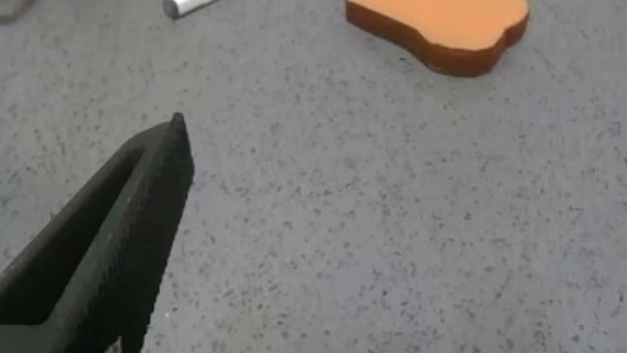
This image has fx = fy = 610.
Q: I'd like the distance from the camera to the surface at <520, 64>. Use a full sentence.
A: Measured from the camera, the surface at <520, 64> is 0.408 m away.
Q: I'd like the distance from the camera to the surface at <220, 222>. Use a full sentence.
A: Measured from the camera, the surface at <220, 222> is 0.324 m away.
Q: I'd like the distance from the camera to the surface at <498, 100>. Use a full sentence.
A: Measured from the camera, the surface at <498, 100> is 0.384 m away.
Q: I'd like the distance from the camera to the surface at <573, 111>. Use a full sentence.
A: Measured from the camera, the surface at <573, 111> is 0.375 m away.
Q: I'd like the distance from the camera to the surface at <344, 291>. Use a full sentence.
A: Measured from the camera, the surface at <344, 291> is 0.292 m away.
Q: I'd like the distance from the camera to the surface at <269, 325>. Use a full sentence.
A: Measured from the camera, the surface at <269, 325> is 0.282 m away.
